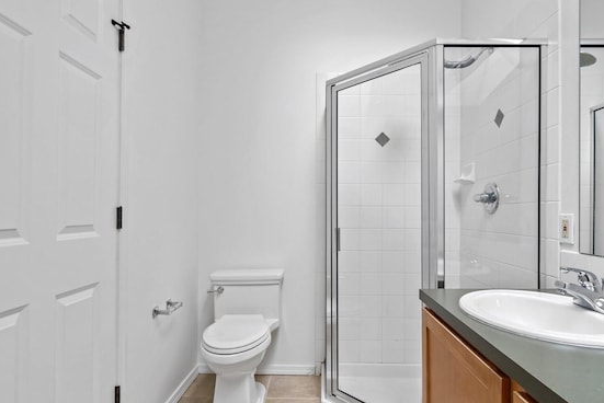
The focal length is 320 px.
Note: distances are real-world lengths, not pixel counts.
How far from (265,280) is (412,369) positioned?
39.7 inches

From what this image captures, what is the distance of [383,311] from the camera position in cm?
184

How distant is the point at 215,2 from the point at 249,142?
3.45 ft

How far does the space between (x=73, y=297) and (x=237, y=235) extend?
123cm

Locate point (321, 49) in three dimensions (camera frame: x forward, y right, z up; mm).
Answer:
(2327, 145, 1095)

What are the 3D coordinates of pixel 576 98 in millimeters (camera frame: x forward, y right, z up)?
(1165, 1021, 385)

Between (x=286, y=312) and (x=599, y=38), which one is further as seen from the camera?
(x=286, y=312)

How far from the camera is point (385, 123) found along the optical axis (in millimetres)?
1784

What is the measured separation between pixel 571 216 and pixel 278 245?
1650 mm

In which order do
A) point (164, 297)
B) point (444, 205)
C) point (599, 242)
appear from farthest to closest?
point (164, 297)
point (444, 205)
point (599, 242)

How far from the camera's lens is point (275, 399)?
1.90m

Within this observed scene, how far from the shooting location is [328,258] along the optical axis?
1.90 meters

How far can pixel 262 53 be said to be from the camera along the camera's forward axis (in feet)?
7.72

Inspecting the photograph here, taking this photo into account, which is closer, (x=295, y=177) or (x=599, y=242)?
(x=599, y=242)

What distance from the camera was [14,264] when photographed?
35.7 inches

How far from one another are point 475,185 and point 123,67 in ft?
5.66

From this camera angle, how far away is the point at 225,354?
1.58m

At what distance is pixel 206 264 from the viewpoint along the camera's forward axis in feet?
7.61

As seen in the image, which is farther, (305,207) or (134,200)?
(305,207)

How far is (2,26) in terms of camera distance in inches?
35.3

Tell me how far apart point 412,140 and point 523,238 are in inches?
26.8

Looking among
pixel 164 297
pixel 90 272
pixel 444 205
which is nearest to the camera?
pixel 90 272

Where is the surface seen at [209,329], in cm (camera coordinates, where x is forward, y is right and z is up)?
(182, -52, -72)
